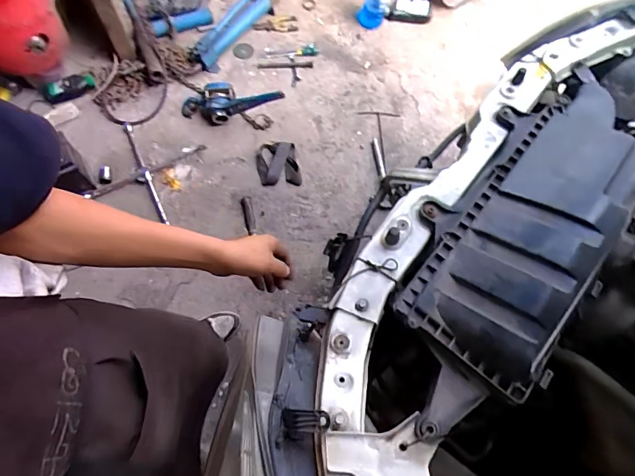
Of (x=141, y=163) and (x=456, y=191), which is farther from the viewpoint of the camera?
(x=141, y=163)

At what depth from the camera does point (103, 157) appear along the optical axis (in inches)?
64.02

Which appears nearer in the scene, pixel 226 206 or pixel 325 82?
pixel 226 206

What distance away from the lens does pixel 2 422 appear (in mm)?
280

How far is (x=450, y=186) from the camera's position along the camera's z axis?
2.310 feet

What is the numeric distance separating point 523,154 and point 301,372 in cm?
48.9

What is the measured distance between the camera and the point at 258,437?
528 millimetres

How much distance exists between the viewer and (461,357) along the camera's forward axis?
0.55 metres

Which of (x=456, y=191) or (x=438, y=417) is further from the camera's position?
(x=456, y=191)

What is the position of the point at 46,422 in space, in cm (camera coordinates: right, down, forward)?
(-20.9, 14.2, 32.1)

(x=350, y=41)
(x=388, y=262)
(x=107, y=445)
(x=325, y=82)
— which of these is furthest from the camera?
(x=350, y=41)

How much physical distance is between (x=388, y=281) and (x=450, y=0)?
81.93 inches

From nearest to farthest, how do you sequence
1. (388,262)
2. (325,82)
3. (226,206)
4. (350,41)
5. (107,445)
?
(107,445) < (388,262) < (226,206) < (325,82) < (350,41)

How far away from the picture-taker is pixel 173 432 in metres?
0.55

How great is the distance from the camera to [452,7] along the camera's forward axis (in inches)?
86.33

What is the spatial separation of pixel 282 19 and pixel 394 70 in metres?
0.60

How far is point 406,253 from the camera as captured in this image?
657 mm

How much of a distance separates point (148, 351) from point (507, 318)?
466mm

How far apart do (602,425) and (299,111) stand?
152.9 cm

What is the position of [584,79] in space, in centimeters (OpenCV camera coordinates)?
(54.0, -32.0, 84.1)

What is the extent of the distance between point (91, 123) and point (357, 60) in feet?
3.92

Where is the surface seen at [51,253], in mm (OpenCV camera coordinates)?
(-275, 16, 430)

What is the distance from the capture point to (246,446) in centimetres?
54.2
